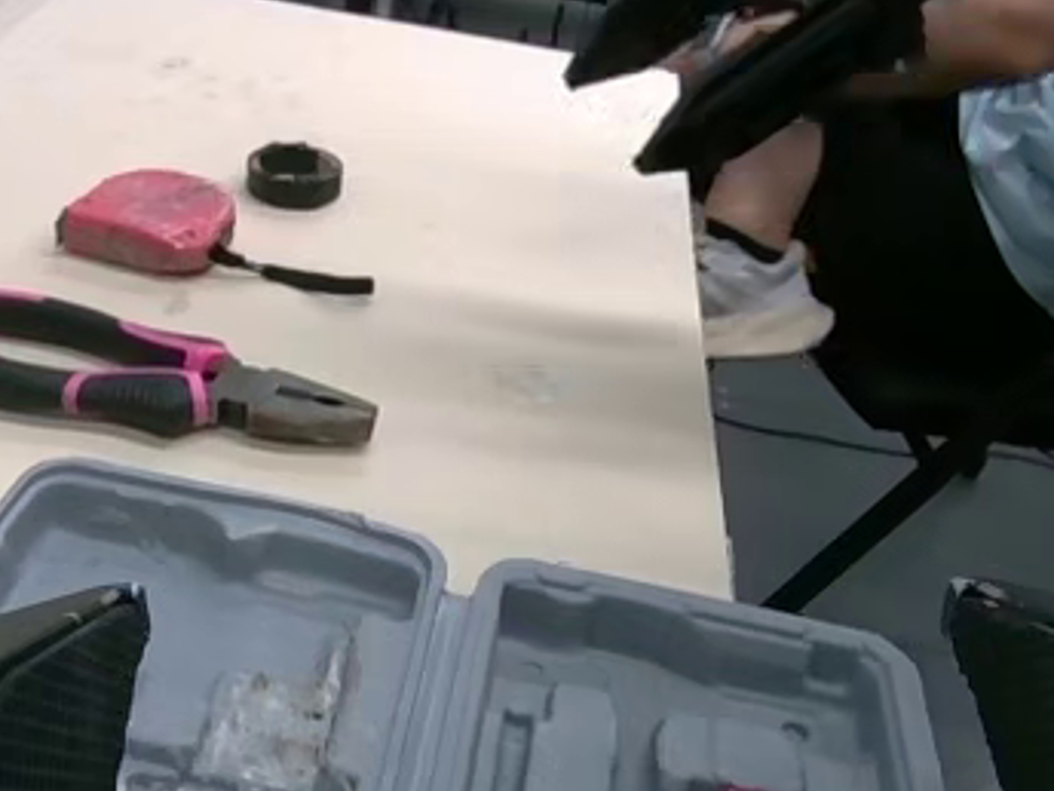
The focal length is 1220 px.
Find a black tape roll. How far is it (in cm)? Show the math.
Location: (292, 176)
Opposite edges: (249, 177), (341, 177)
Apparent size = 341 - 249 = 92 px
Actual size ≈ 3.9 cm
Distance from the camera = focal length × actual size / apparent size = 1220 × 3.9 / 92 = 51.7 cm
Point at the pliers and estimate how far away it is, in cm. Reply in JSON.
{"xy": [176, 384], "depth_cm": 38.0}
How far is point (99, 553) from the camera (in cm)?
32.3
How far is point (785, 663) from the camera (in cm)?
31.3
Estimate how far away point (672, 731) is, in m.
0.290
